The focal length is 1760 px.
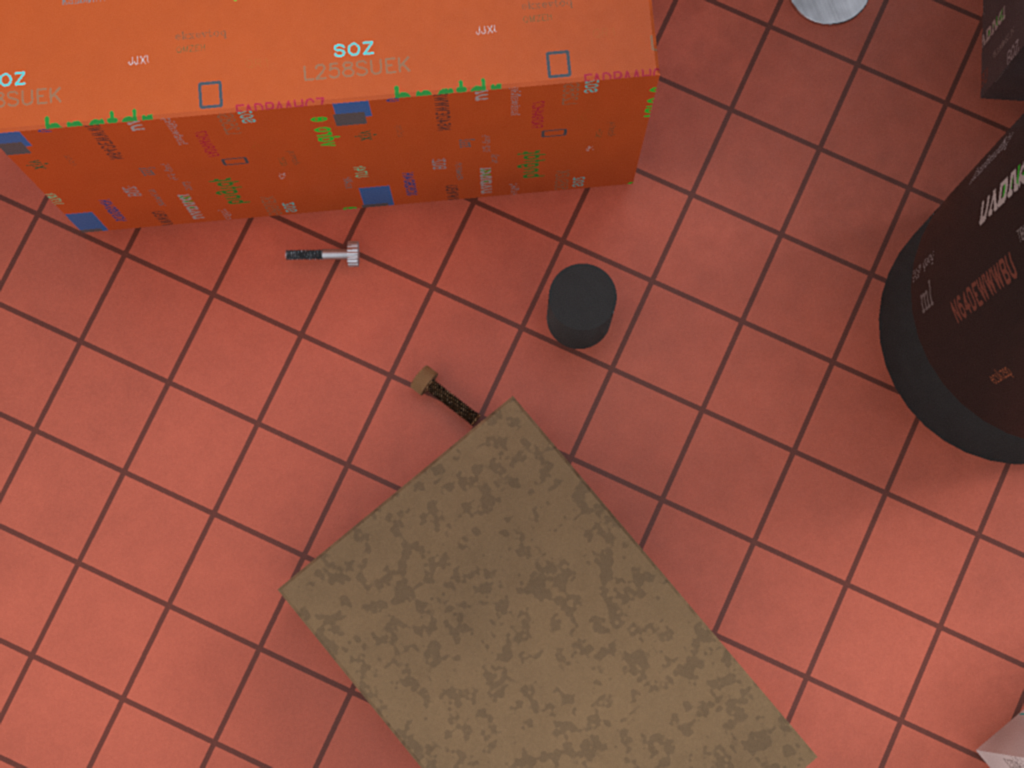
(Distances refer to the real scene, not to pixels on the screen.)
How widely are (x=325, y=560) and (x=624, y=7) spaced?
0.502ft

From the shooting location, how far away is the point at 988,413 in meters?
0.431

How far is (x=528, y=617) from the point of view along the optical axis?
43.5 cm

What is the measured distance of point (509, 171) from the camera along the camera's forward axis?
1.529 feet

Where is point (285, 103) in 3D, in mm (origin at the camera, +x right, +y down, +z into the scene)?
(-51, -64, 398)

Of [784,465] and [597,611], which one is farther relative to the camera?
[784,465]

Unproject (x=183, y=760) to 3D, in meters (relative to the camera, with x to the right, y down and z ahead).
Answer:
(-0.087, 0.100, 0.464)

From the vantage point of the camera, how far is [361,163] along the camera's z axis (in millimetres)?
447

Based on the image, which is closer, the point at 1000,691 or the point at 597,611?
the point at 597,611

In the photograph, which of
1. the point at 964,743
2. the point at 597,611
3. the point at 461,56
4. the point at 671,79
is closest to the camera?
the point at 461,56

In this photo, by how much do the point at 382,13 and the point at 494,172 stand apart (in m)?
0.074

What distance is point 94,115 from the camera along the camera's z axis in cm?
39.8

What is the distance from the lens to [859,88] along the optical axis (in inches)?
19.47

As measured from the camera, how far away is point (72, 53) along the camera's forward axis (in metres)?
0.400

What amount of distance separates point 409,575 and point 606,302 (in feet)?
0.287

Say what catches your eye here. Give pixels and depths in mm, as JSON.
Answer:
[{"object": "bolt", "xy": [328, 254], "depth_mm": 481}]

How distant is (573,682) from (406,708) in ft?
0.136

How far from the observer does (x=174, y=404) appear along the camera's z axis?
48.0 cm
